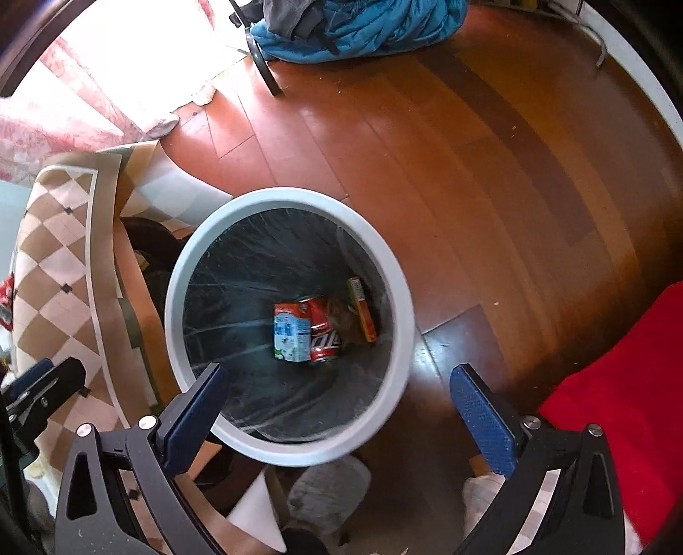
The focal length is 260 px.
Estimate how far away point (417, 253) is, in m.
0.457
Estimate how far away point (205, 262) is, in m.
0.260
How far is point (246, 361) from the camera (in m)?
0.331
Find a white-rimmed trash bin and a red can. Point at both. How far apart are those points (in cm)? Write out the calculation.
White-rimmed trash bin: pixel (273, 245), depth ≈ 30.5 cm
Red can: pixel (325, 346), depth ≈ 40.4 cm
Gap across the image ≈ 15.1 cm
Depth gap = 40.4 - 30.5 = 9.9 cm
Total distance = √(gap across the image² + depth gap²) = √(15.1² + 9.9²) = 18.1 cm
